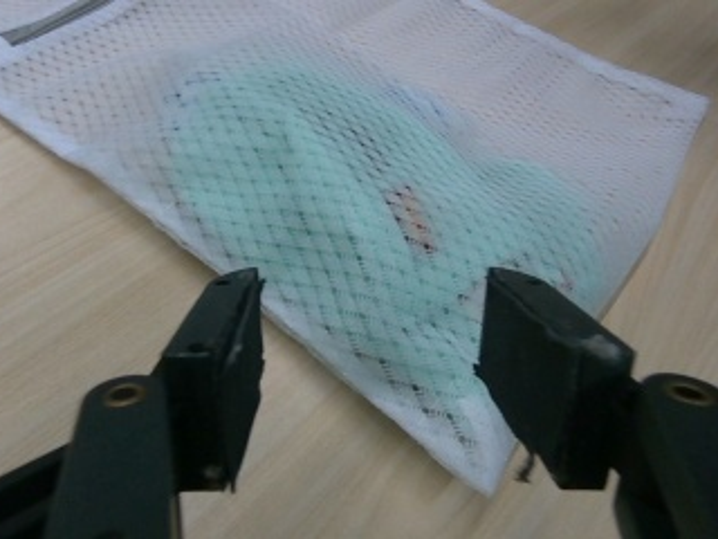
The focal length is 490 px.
Operator: Which object, the garment seen at column 308, row 192 or the point at column 633, row 398, has more distance to the camera?
Robot: garment seen at column 308, row 192
Operator: Guess how far the point at column 559, row 68 is from the lens. Answer in mm. Just the number.
Robot: 325
Operator: what is distance of the point at column 602, row 122 to the camera
Answer in mm. Just the number.
Robot: 297
Operator: Which one is deeper in the image, the point at column 647, row 477 or the point at column 701, row 214?
Robot: point at column 701, row 214
Operator: Please give distance of the point at column 633, row 398 from the garment seen at column 308, row 192. Answer in mm. Just the number.
Robot: 132
Operator: Looking at this photo, would you say the point at column 330, row 268 is nearer to the camera than the point at column 526, row 409? Yes or no?
Robot: no
